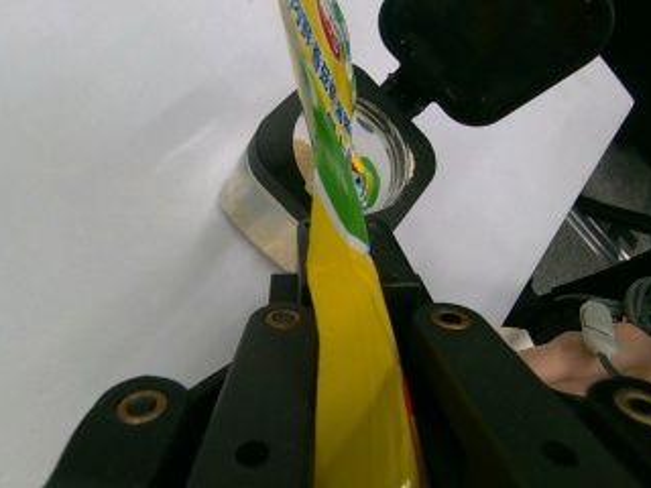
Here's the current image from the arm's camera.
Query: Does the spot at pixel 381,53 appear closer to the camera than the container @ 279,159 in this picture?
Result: No
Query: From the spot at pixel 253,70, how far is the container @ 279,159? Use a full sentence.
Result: Measured in 3D, the distance from the spot at pixel 253,70 to the container @ 279,159 is 12 centimeters.
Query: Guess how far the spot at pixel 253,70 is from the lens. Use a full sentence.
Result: The camera is separated from the spot at pixel 253,70 by 28 centimeters.
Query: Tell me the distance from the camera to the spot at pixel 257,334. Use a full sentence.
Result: Measured from the camera, the spot at pixel 257,334 is 7 centimeters away.
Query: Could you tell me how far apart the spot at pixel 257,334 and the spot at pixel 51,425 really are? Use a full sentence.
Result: From the spot at pixel 257,334 to the spot at pixel 51,425 it is 18 centimeters.
